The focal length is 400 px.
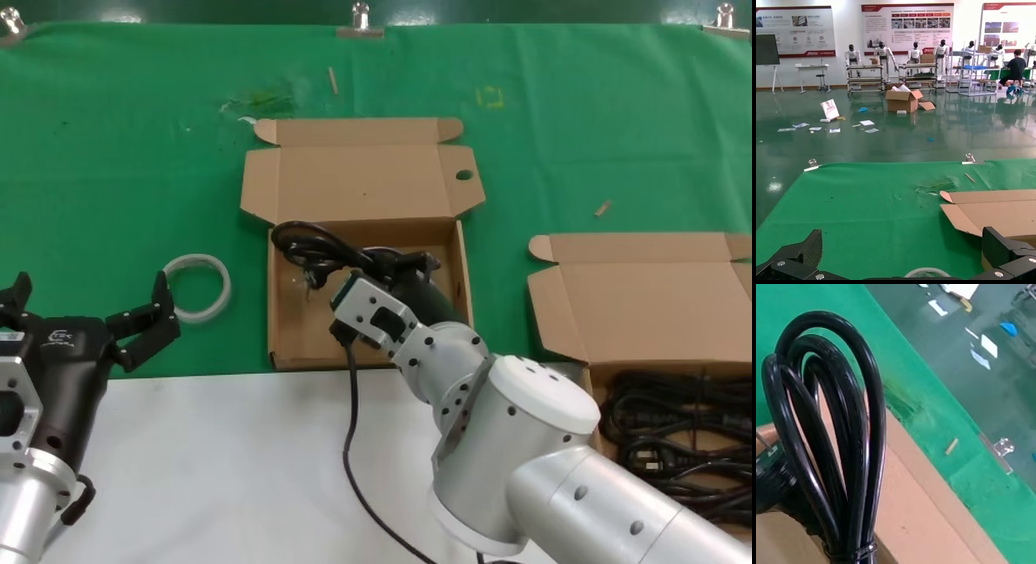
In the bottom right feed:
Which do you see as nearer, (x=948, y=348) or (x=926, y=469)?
(x=926, y=469)

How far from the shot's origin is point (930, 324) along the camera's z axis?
3.198 metres

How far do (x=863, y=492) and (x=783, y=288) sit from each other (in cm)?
47.9

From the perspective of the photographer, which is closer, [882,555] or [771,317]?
[882,555]

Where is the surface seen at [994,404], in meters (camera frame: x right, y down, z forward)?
(0.698, -0.139, 3.056)

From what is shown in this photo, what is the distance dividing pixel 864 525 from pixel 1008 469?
54.1cm

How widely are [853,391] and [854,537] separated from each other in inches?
1.88

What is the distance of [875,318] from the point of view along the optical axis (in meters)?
0.668

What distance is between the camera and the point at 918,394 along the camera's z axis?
60.0cm

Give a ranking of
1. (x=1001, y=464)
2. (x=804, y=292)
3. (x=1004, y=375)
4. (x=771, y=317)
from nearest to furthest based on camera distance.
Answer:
(x=771, y=317)
(x=804, y=292)
(x=1001, y=464)
(x=1004, y=375)

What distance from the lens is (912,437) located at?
1.690 ft

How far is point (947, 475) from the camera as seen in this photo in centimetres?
51.5

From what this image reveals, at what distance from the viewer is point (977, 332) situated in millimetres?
3833

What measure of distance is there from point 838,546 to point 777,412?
4.8cm

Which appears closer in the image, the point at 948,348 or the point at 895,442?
the point at 895,442

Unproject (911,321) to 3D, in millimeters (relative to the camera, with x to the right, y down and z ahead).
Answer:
(94, -732, 2966)

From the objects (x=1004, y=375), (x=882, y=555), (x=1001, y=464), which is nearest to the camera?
(x=882, y=555)

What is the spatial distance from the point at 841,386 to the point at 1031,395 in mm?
3805

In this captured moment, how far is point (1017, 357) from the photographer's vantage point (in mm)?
4152

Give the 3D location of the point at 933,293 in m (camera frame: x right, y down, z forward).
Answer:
(0.312, -1.144, 3.693)

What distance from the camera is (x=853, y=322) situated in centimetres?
61.0

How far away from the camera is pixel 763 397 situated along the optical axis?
38.0cm

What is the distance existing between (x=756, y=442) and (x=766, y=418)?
0.323 feet
